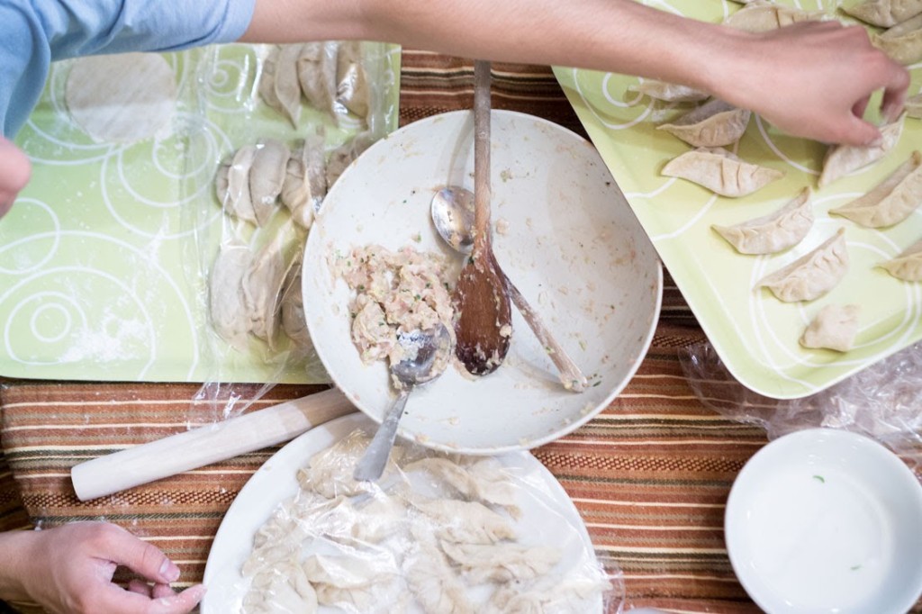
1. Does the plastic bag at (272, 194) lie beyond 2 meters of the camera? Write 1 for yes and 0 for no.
0
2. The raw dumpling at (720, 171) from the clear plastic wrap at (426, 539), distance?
about 0.348 meters
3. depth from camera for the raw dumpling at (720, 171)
about 0.887 meters
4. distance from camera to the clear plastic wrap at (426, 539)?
about 0.896 meters
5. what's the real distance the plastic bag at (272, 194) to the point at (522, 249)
about 0.204 meters
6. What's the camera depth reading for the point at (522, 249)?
about 0.953 meters
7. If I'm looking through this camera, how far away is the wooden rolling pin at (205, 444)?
about 0.912 meters
